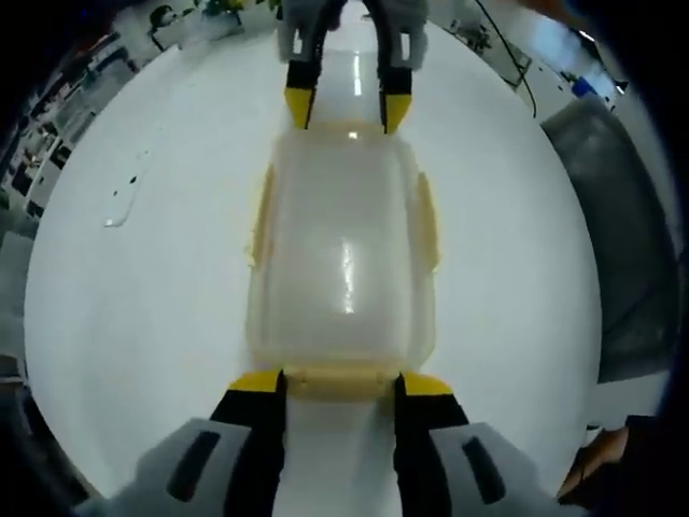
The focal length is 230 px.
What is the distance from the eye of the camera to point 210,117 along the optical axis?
18.8 centimetres

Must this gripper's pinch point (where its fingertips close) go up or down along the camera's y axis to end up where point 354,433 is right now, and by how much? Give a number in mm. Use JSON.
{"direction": "down", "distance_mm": 53}

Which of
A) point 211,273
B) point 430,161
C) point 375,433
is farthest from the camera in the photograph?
point 430,161

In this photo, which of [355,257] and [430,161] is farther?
[430,161]

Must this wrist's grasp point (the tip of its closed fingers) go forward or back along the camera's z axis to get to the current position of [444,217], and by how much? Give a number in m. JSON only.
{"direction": "forward", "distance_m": 0.032}

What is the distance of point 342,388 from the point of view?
4.19 inches

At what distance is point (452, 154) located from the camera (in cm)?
17.7

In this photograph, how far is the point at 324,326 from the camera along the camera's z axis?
120 millimetres

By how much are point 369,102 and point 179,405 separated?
1.065 feet

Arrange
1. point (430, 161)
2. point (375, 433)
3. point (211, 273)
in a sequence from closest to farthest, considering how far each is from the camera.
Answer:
point (375, 433) < point (211, 273) < point (430, 161)

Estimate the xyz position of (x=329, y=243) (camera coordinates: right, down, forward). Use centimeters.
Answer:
(-0.7, -1.4, 13.4)

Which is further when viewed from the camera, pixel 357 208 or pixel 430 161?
pixel 430 161

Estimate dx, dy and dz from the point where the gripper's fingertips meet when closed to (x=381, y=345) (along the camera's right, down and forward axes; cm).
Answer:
(2.5, -0.8, -0.6)

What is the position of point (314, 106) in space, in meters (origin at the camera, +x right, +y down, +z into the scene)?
(-0.027, -0.165, 0.190)

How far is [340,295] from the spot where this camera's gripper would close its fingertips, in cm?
3.5

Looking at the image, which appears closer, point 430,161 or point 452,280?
point 452,280

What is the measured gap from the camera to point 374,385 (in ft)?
0.350

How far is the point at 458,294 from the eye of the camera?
0.141m

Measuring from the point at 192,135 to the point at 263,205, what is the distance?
15.8 cm

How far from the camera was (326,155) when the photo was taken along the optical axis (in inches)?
6.10

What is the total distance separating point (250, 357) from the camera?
125mm

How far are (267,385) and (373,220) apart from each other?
0.111m

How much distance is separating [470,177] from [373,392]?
0.623ft

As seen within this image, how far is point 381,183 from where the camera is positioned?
0.149m

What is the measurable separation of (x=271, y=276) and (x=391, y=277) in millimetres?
69

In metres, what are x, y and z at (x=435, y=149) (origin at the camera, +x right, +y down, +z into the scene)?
(0.087, -0.109, 0.178)

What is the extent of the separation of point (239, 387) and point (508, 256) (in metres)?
0.203
